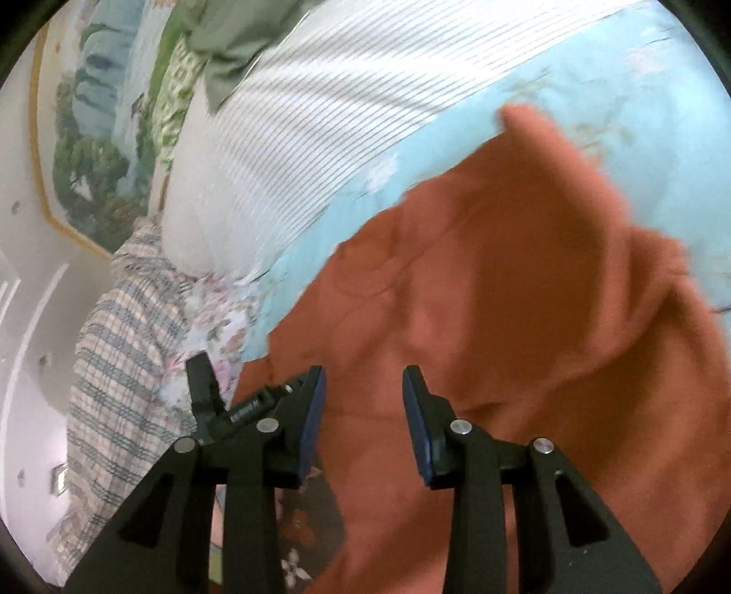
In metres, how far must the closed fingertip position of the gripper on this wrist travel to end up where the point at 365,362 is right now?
0.141

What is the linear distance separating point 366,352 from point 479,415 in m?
0.138

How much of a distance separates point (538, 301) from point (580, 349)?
1.72 inches

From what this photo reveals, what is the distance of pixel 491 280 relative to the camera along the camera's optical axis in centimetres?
18.9

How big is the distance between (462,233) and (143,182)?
1.048 m

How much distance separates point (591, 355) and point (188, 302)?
2.941ft

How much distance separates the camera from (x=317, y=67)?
28.4 centimetres

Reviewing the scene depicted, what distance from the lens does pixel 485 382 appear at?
0.164 m

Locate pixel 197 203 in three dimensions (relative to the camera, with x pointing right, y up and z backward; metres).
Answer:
(-0.349, 0.210, -0.498)

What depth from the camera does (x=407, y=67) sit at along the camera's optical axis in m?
0.274

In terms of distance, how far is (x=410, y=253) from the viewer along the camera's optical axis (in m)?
0.274

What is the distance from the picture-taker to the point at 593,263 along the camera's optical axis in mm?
120

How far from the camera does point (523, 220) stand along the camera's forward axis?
0.175 meters

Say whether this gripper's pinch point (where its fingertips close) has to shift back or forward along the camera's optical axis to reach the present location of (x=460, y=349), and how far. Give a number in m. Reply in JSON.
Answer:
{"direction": "forward", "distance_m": 0.064}

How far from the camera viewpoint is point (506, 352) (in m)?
0.160

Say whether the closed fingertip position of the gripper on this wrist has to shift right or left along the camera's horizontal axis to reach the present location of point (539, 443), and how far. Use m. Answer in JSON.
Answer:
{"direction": "right", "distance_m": 0.054}

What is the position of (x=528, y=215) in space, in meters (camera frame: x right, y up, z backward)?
(0.120, 0.062, -0.171)

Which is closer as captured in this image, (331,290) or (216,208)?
(331,290)

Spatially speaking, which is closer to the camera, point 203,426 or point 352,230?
point 203,426

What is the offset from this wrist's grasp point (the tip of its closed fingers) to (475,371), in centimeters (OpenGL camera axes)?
(7.6, -1.1, -4.5)

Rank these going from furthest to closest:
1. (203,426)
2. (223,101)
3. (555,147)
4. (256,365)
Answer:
(256,365) → (223,101) → (203,426) → (555,147)

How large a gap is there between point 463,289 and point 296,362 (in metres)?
0.258

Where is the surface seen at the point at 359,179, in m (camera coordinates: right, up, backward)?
(-0.003, 0.193, -0.414)

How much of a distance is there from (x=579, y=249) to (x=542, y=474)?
0.453ft

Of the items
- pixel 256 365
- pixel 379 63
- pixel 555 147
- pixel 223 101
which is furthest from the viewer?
pixel 256 365

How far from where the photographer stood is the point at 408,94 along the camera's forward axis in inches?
12.06
